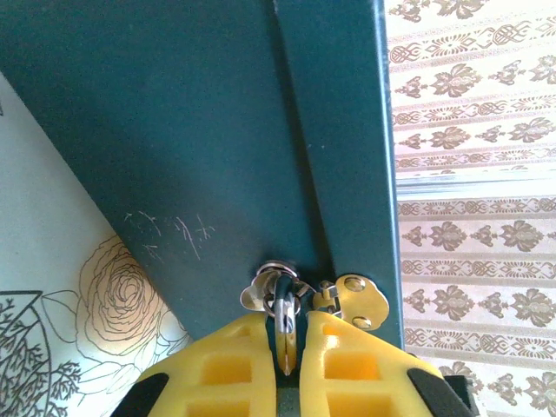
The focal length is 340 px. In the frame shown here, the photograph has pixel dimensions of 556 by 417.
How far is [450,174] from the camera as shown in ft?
2.45

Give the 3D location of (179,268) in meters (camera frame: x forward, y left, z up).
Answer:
(0.105, 0.032, -0.019)

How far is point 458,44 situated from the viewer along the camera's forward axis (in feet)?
1.57

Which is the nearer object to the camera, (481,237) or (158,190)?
(158,190)

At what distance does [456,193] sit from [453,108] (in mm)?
237

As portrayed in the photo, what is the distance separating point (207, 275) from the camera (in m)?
0.10

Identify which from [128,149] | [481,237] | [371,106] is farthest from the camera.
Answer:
[481,237]

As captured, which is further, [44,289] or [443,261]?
[443,261]

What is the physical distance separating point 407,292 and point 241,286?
670mm

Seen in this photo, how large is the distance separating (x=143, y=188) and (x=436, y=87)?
577 millimetres

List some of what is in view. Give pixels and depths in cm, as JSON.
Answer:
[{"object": "silver staple", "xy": [276, 271], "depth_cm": 8.7}, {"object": "brass hasp plate", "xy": [358, 301], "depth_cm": 9.0}, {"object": "padlock", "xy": [285, 323], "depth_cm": 7.8}]

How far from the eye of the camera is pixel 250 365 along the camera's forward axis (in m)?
0.07

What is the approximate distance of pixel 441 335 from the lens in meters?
0.64

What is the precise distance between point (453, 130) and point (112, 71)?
67.9 centimetres

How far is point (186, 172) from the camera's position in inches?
3.06

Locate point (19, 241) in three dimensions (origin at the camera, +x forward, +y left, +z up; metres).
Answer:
(0.077, 0.060, -0.007)

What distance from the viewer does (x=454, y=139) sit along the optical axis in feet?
2.13

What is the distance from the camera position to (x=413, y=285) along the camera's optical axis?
69.9 cm
